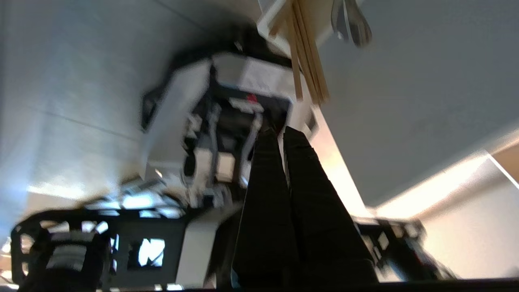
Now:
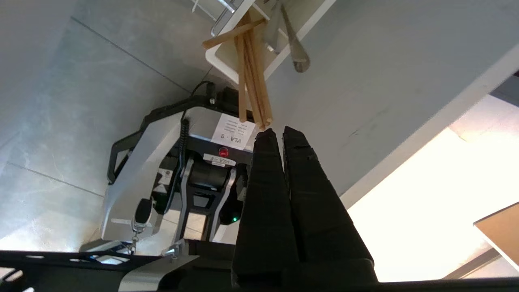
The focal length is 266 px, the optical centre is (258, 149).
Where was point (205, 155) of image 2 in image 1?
[233, 103]
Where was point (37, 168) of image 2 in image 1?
[70, 116]
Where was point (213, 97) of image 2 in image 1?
[238, 40]
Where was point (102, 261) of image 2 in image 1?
[165, 214]
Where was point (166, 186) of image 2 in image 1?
[196, 132]
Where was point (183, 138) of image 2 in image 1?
[211, 87]
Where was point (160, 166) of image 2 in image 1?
[189, 113]
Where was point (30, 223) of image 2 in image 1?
[73, 164]
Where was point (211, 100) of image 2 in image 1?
[237, 45]
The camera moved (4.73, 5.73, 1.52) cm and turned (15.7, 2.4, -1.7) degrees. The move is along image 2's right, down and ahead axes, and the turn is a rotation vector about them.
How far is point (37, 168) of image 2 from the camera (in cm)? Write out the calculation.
In image 1: (70, 116)
Lens distortion: small
Without the rotation = (70, 116) rotated by (-15.7, -2.4, 1.7) degrees = (53, 184)
Parallax in x = 53 - 37 = 16 px
Pixels from centre = 53 - 258 = -205 px
Depth = (focal length · move right - pixels from centre · move ahead) / parallax = (266 · 4.73 - (-205) · 1.52) / 16 = (1258.18 - (-311.6)) / 16 = 1569.78 / 16 = 98.1 cm
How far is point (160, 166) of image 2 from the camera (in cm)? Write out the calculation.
In image 1: (189, 113)
Lens distortion: small
Without the rotation = (189, 113) rotated by (-15.7, -2.4, 1.7) degrees = (177, 184)
Parallax in y = 184 - 166 = 18 px
Pixels from centre = 184 - 149 = 35 px
Depth = (focal length · move down - pixels from centre · move ahead) / parallax = (266 · 5.73 - 35 · 1.52) / 18 = (1524.18 - 53.2) / 18 = 1470.98 / 18 = 81.7 cm
